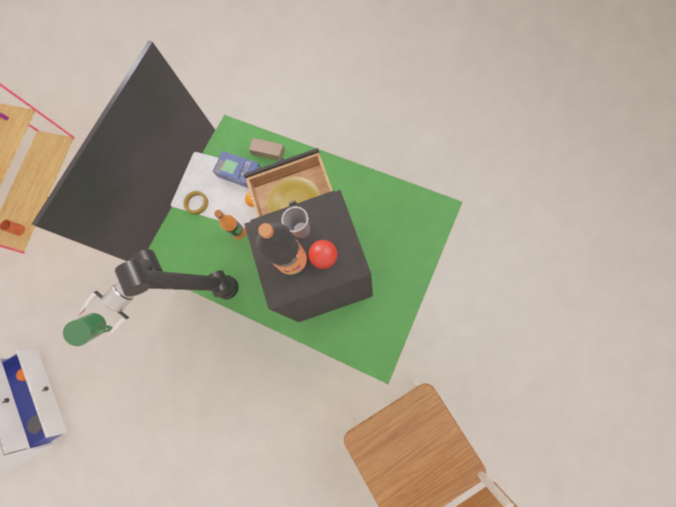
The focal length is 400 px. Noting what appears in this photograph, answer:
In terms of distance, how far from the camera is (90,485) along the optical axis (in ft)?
7.02

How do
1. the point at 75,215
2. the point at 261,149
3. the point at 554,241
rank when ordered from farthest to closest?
the point at 554,241 → the point at 261,149 → the point at 75,215

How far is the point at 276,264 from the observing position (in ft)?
3.34

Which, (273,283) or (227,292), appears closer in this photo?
(273,283)

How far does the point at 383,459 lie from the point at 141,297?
65.03 inches

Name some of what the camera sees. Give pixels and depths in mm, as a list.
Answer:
- bottle (230, 225): 1530 mm
- block (267, 149): 1712 mm
- cup (297, 221): 1188 mm
- box (233, 168): 1691 mm

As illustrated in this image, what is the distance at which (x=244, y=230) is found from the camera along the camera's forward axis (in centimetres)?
166.0

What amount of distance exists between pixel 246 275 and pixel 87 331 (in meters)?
0.58

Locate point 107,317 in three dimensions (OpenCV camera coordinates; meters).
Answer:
(-1.363, 0.378, 2.368)

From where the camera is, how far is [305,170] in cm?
147.6

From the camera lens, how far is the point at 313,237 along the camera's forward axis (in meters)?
1.19

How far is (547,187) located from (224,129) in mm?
1803

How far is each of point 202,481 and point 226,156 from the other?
1.66 metres

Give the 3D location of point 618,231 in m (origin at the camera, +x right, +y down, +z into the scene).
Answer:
(1.547, -0.123, 2.203)

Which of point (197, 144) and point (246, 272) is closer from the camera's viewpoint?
point (246, 272)

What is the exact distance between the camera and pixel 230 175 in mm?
1685

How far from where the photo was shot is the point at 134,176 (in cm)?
169.9

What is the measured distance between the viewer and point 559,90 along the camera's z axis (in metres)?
2.45
